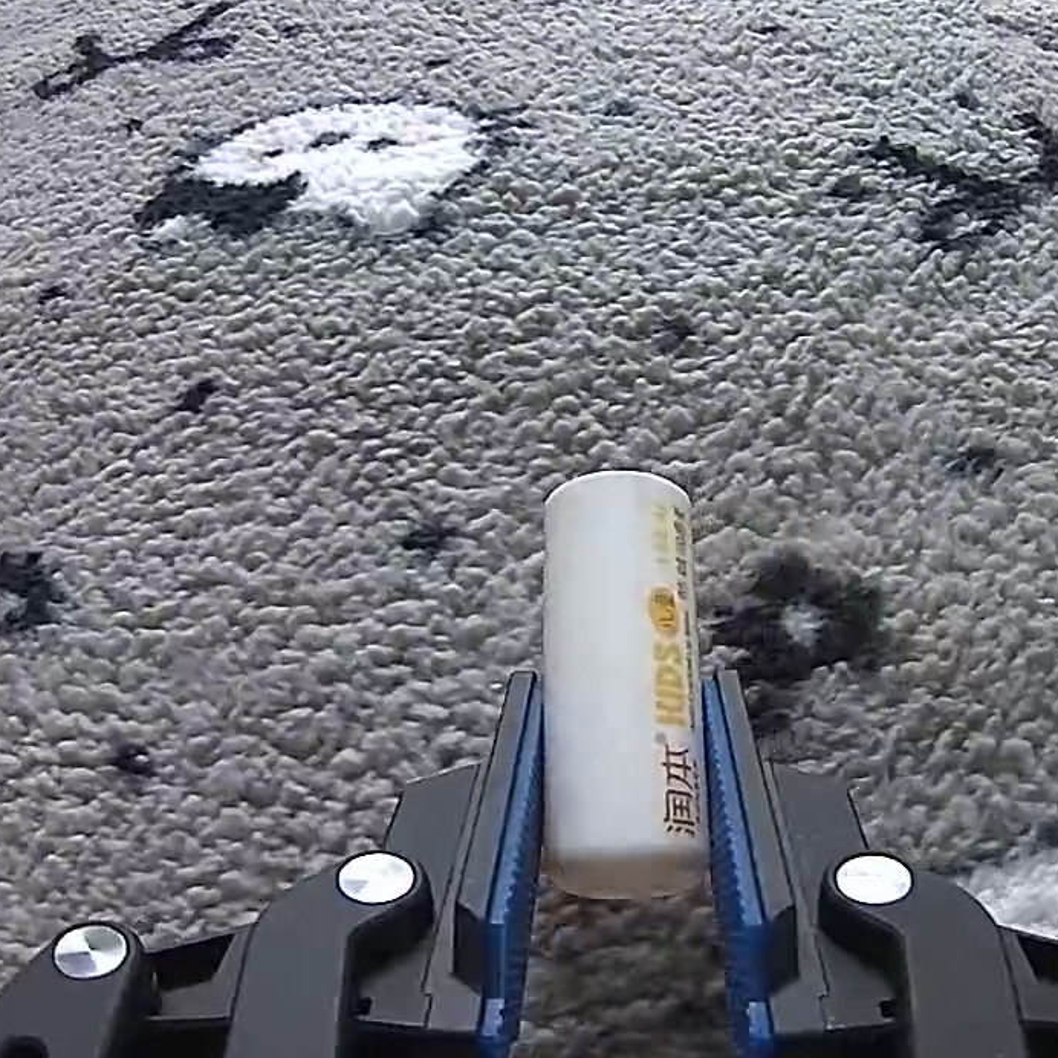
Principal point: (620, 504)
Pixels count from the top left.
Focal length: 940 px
**Question:** What are the coordinates, in cm, of the white tube in a camera-centered frame with axes x forward, y left, z up?
**Answer:** (10.3, 0.1, -2.8)

